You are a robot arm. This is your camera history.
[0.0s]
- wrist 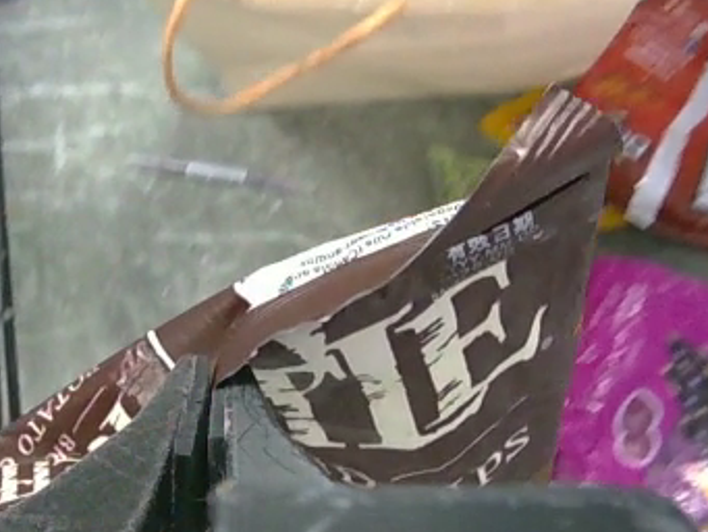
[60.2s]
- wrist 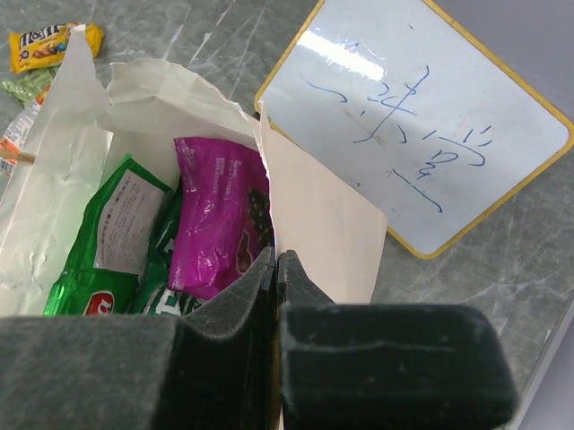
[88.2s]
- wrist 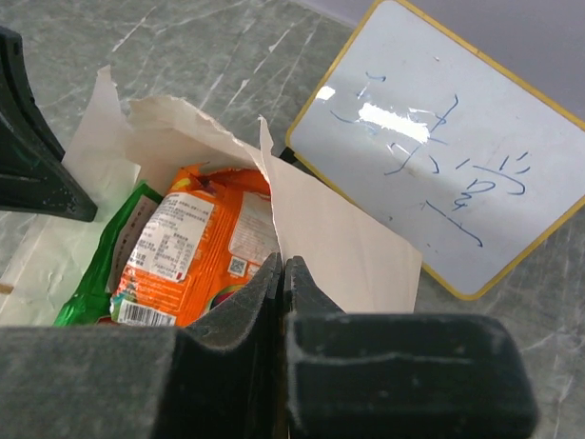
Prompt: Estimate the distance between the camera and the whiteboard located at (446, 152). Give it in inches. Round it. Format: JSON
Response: {"answer_in": 16}

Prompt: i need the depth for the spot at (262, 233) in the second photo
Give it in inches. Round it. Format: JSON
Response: {"answer_in": 12}

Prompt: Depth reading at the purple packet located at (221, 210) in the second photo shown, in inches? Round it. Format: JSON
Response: {"answer_in": 11}

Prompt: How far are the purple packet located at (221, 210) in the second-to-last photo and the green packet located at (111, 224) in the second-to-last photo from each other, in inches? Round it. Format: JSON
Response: {"answer_in": 3}

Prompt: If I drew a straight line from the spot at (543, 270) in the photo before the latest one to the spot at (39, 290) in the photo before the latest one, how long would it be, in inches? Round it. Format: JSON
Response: {"answer_in": 22}

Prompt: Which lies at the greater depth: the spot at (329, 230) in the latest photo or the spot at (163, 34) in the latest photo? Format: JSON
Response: {"answer": "spot at (163, 34) in the latest photo"}

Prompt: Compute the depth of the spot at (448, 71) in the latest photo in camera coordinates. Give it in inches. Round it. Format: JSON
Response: {"answer_in": 15}

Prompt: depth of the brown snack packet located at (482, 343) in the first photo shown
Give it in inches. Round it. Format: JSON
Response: {"answer_in": 6}

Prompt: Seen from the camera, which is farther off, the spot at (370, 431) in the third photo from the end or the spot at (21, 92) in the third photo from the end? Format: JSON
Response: {"answer": "spot at (21, 92) in the third photo from the end"}

